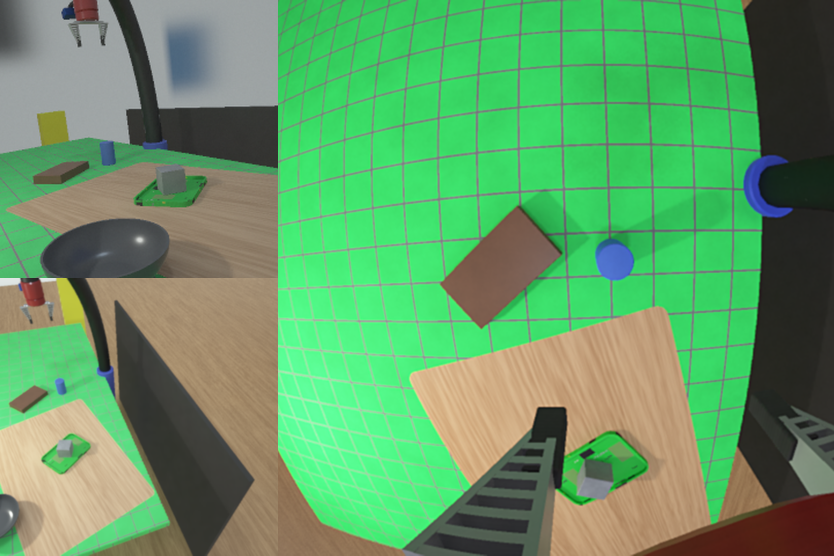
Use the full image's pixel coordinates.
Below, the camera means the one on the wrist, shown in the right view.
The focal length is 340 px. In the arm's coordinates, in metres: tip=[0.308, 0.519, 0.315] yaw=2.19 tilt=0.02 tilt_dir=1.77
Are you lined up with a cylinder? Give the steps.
Cylinder: pixel (614, 259)
Going straight down, the gripper lands at: (607, 268)
Offset right in the image ≈ 0.007 m
Offset up in the image ≈ 0.010 m
Image right, in the arm's axes = (cos(yaw), sin(yaw)) = (cos(2.19), sin(2.19)) = (-0.580, 0.814)
Image up, in the arm's axes = (-sin(yaw), cos(yaw)) = (-0.814, -0.580)
Move = offset right * image right + offset up * image up = 0.007 * (-0.580, 0.814) + 0.010 * (-0.814, -0.580) = (-0.012, 0.000) m
New position = tip + move = (0.308, 0.519) + (-0.012, 0.000) = (0.296, 0.519) m
Distance to move = sqrt((-0.012)^2 + 0.000^2) = 0.012 m
Lined up (within 0.02 m)? 0.012 < 0.02, so yes
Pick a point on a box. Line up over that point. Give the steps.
Box: pixel (501, 267)
Going straight down, the gripper lands at: (607, 268)
Offset right in the image ≈ -0.137 m
Offset up in the image ≈ -0.002 m
Image right, in the arm's axes = (cos(yaw), sin(yaw)) = (cos(2.19), sin(2.19)) = (-0.580, 0.814)
Image up, in the arm's axes = (-sin(yaw), cos(yaw)) = (-0.814, -0.580)
Move = offset right * image right + offset up * image up = -0.137 * (-0.580, 0.814) + (-0.002) * (-0.814, -0.580) = (0.081, -0.110) m
New position = tip + move = (0.308, 0.519) + (0.081, -0.110) = (0.389, 0.409) m
Distance to move = sqrt(0.081^2 + (-0.110)^2) = 0.137 m
Already lined up (within 0.02 m)? 0.137 >= 0.02, so no
